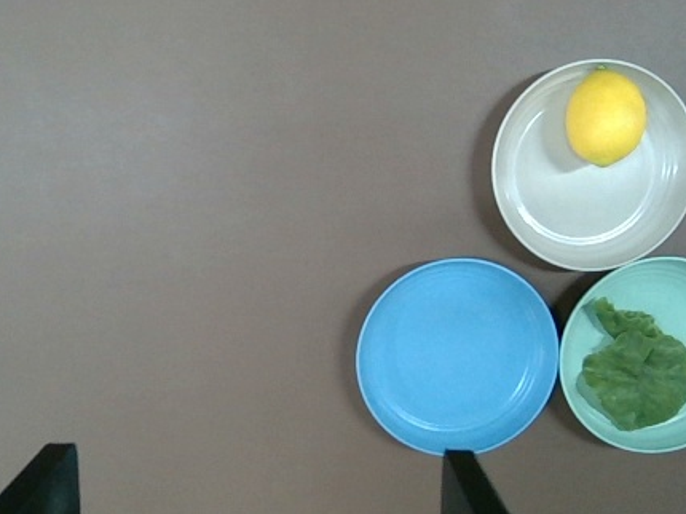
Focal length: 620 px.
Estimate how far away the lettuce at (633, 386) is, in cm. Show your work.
True span ≈ 11.9 cm
Edges: (630, 429), (640, 311)
Span in the image = sqrt((640 - 630)^2 + (429 - 311)^2) = 118 px
Distance = focal length * true span / span in the image = 620 * 11.9 / 118 = 62.5 cm
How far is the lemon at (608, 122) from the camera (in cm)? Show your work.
True span ≈ 7.2 cm
Edges: (576, 89), (634, 148)
Span in the image = sqrt((634 - 576)^2 + (148 - 89)^2) = 83 px
Distance = focal length * true span / span in the image = 620 * 7.2 / 83 = 53.8 cm
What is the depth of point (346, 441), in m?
0.632
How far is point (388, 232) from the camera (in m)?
0.608
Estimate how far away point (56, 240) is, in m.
0.608
